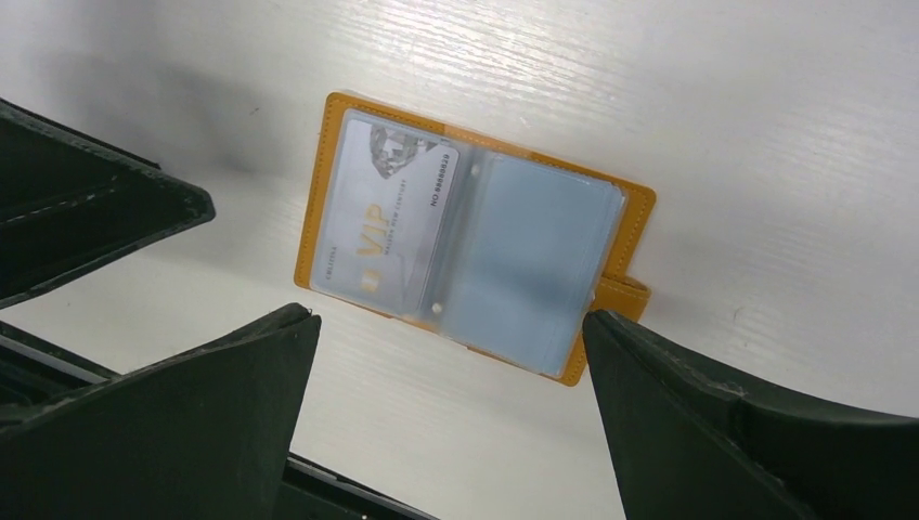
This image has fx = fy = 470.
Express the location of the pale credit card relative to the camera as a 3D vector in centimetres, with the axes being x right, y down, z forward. [-2.8, -4.5, 22.1]
